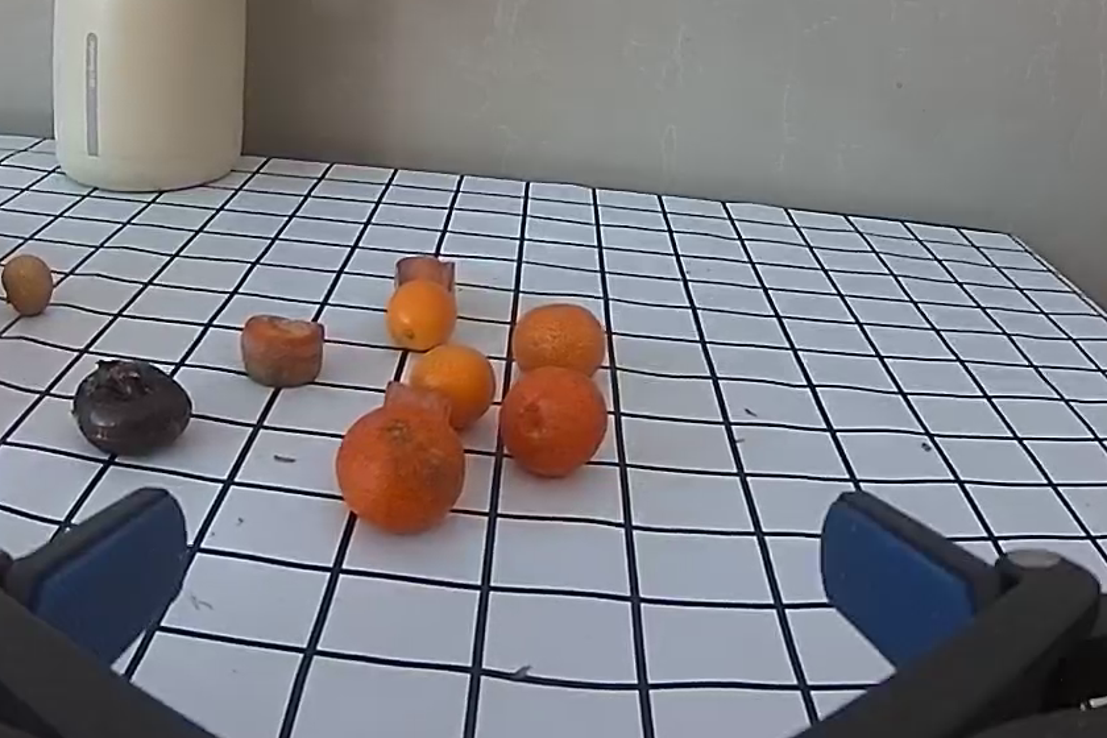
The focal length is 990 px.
Query: In terms of the image's left and right, which way does the large orange at [401, 469] go to reach the dark round fruit at [131, 407]?
Result: Left.
Query: Would the gripper, opening to 2.5 cm, be too small for the large orange at [401, 469]? Write 1 for yes and 0 for no.
Result: 1
